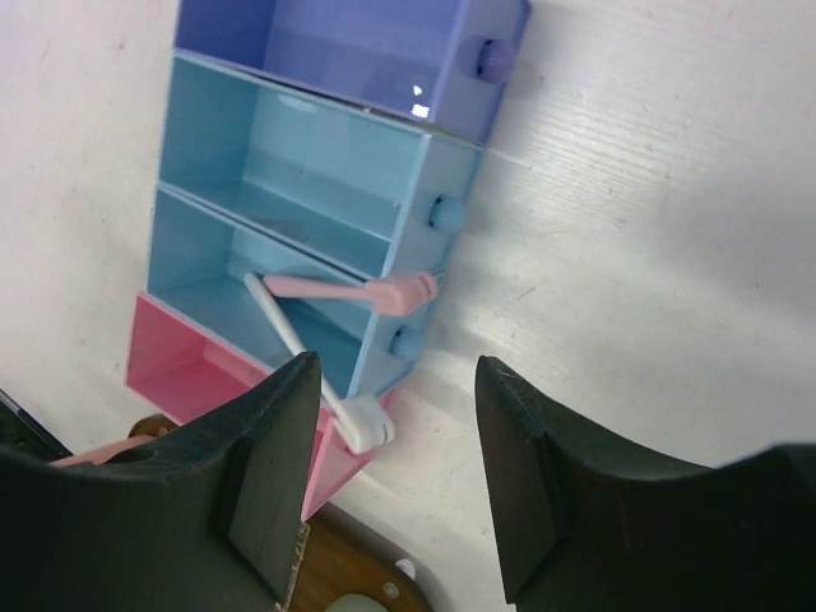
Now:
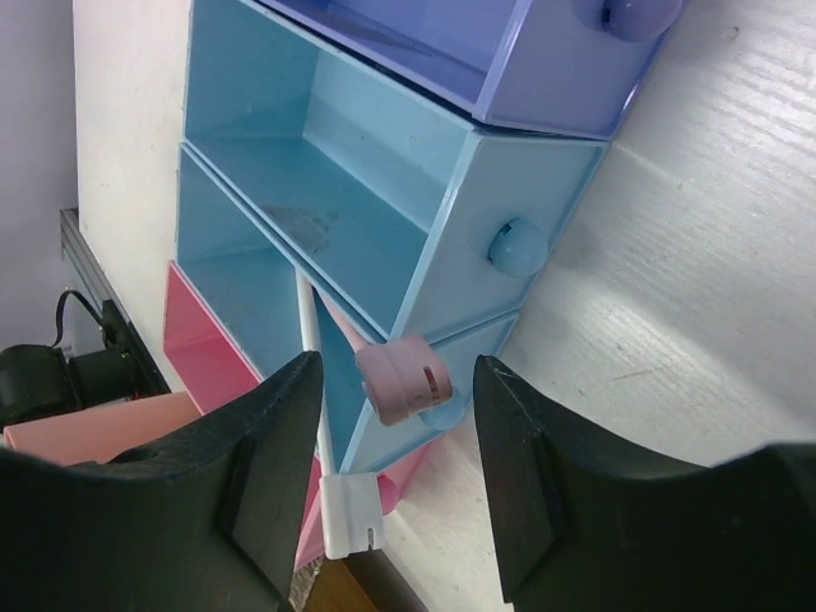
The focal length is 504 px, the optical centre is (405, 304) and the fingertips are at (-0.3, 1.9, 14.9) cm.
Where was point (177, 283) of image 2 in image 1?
[149, 311]
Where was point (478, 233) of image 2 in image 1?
[427, 202]
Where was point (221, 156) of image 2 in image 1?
[195, 190]
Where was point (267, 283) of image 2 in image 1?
[233, 300]
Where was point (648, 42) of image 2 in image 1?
[498, 86]
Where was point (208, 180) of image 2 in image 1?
[190, 209]
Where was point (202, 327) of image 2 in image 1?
[172, 351]
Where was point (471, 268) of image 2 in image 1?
[422, 231]
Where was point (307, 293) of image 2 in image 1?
[272, 302]
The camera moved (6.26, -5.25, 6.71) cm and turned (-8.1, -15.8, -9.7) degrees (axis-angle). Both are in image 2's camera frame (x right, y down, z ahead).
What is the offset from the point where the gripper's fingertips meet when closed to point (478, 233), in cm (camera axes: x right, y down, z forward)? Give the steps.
Match in image 1: (427, 202)
Lens distortion: small
Corrected for the turn = (427, 202) rotated by (8.1, 15.8, 9.7) degrees = (601, 135)
Parallax in x = 601 - 478 = 123 px
Pixels from centre = 601 - 405 = 196 px
Depth = (focal length * move right - pixels from centre * move ahead) / parallax = (504 * 6.26 - 196 * 6.71) / 123 = (3155.04 - 1315.16) / 123 = 1839.88 / 123 = 15.0 cm
Right of the camera = (x - centre x) * depth / focal length = (478 - 405) * 15.0 / 504 = 2.2 cm
Down from the camera = (y - centre y) * depth / focal length = (233 - 304) * 15.0 / 504 = -2.1 cm
From the fingertips = (right, down, depth) - fingertips = (2.2, -2.1, 15.0) - (-0.3, 1.9, 14.9) = (2.5, -4.0, 0.1) cm
If I closed now, would that point be between the fingertips? no
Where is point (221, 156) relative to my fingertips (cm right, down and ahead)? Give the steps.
Match in image 1: (195, 190)
Lens distortion: small
Corrected for the turn = (195, 190) rotated by (8.1, 15.8, 9.7) degrees = (366, 101)
Parallax in x = 366 - 221 = 145 px
Pixels from centre = 366 - 405 = -39 px
Depth = (focal length * move right - pixels from centre * move ahead) / parallax = (504 * 6.26 - (-39) * 6.71) / 145 = (3155.04 - (-261.69)) / 145 = 3416.73 / 145 = 23.6 cm
Right of the camera = (x - centre x) * depth / focal length = (221 - 405) * 23.6 / 504 = -8.6 cm
Down from the camera = (y - centre y) * depth / focal length = (156 - 304) * 23.6 / 504 = -6.9 cm
From the fingertips = (right, down, depth) - fingertips = (-8.6, -6.9, 23.6) - (-0.3, 1.9, 14.9) = (-8.3, -8.8, 8.7) cm
If I closed now, would that point be between the fingertips? no
